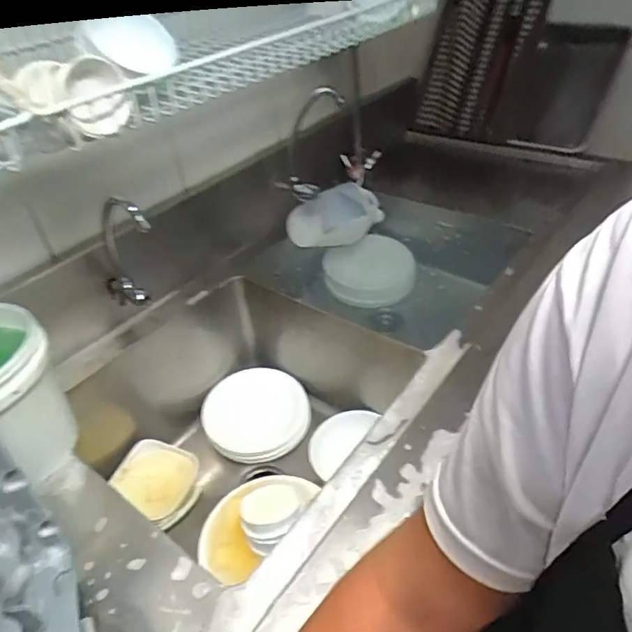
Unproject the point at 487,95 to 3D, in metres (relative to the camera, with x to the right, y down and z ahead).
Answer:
(0.578, -0.745, 1.694)

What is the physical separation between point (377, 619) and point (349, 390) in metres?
0.913

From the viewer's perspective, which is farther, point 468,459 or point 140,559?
point 140,559

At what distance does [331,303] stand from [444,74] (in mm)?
1023

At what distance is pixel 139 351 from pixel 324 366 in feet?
1.405

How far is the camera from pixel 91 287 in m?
0.943

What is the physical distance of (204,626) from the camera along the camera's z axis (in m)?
0.566

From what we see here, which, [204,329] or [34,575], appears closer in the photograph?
[34,575]

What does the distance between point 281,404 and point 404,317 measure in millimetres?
363

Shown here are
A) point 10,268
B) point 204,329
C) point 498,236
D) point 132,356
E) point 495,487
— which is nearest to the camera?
point 495,487

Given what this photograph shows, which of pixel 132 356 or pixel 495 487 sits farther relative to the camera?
pixel 132 356

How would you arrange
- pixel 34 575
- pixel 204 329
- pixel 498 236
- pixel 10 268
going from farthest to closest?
pixel 498 236 > pixel 204 329 > pixel 10 268 > pixel 34 575

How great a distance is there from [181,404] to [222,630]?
699 mm

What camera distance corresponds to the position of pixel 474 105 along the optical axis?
5.618 feet

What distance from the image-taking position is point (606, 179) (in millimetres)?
1434

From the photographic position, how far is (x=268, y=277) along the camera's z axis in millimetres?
1149

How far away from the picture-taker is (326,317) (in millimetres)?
1100

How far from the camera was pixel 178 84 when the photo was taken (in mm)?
633

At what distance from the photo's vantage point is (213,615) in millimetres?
573

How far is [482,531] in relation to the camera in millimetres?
295

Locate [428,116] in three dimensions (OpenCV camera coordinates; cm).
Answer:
(37.8, -67.1, 168.4)

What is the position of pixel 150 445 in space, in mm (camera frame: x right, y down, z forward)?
(-352, 275, 1067)

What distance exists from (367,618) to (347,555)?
0.269 m
